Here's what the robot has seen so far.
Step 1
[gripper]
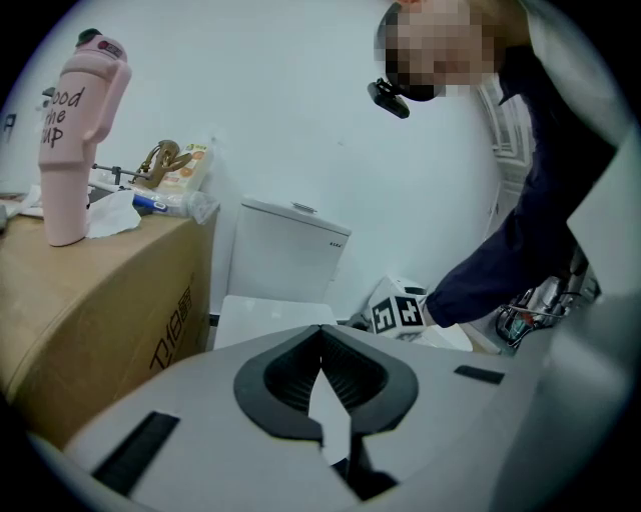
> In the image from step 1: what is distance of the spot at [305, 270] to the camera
49.4 cm
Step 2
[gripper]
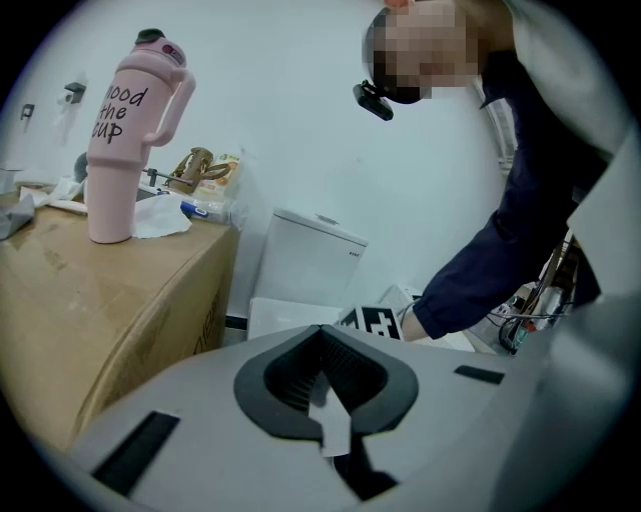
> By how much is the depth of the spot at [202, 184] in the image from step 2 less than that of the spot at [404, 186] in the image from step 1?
41.2 cm
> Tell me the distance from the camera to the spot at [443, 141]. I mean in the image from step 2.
72.0 cm
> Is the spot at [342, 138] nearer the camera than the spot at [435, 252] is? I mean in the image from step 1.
yes
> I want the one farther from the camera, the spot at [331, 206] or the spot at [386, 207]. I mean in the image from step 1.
the spot at [386, 207]
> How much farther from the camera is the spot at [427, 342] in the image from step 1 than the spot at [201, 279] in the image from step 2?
38.7 cm
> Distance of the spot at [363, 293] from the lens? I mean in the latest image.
91.3 cm
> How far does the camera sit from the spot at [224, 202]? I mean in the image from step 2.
31.8 cm
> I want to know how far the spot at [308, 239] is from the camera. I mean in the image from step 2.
46.8 cm
